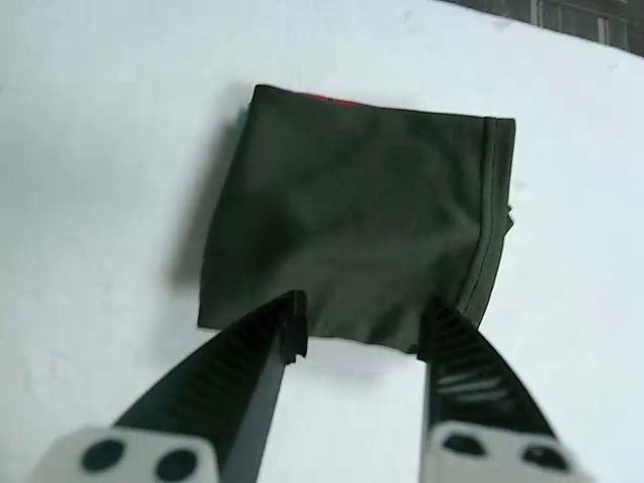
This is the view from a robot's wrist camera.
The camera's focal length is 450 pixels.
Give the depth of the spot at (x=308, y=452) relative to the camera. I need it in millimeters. ~292 millimeters.
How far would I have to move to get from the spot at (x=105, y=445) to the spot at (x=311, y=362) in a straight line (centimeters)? ~23 centimeters.
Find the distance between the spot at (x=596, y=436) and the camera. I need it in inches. ~13 inches.
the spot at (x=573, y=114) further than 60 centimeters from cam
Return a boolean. False
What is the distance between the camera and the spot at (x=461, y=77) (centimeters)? ~36 centimeters.
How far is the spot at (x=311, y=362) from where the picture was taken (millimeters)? ~300 millimeters.
